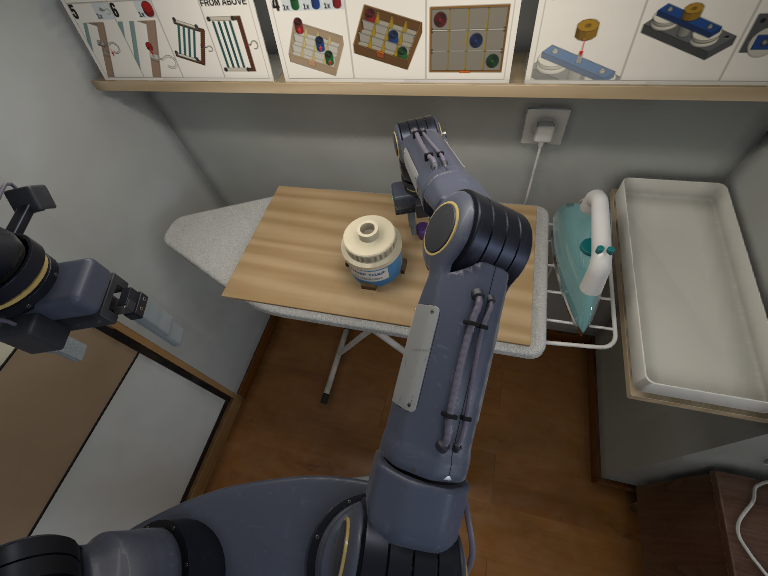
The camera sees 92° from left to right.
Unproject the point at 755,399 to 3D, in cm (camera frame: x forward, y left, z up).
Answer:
(61.3, -61.1, -18.3)

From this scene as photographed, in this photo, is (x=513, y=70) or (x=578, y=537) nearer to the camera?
(x=513, y=70)

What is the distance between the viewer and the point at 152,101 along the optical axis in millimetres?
997

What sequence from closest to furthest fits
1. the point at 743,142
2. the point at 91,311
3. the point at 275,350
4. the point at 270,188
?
the point at 91,311 → the point at 743,142 → the point at 270,188 → the point at 275,350

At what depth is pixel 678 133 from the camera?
74.8 centimetres

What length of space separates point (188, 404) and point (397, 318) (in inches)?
38.15

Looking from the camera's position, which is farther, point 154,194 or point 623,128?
point 154,194

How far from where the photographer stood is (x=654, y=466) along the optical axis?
3.137 ft

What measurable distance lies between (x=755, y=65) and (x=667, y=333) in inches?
17.01

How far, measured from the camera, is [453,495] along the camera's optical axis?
334 millimetres

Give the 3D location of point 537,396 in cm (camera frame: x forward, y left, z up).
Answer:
(146.5, -60.3, -42.6)

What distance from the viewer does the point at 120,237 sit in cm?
96.1

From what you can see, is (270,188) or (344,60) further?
(270,188)

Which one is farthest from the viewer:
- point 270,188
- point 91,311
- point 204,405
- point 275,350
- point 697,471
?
point 275,350

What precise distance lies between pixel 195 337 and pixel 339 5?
3.548 feet

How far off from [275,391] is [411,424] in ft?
4.588

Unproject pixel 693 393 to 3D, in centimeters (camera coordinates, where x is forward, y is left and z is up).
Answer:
(59.8, -49.7, -16.9)

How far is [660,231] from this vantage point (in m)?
0.805

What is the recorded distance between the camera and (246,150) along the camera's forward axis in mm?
1072

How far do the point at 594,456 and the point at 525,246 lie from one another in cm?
126.1

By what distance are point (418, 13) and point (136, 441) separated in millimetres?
1304

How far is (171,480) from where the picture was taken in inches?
50.27

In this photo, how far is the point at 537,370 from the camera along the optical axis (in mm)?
1518
